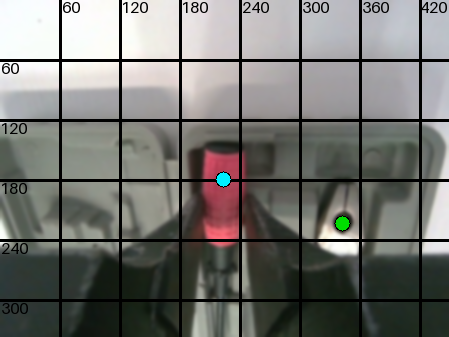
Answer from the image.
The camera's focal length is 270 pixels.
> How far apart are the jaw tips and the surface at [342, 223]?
2.5 inches
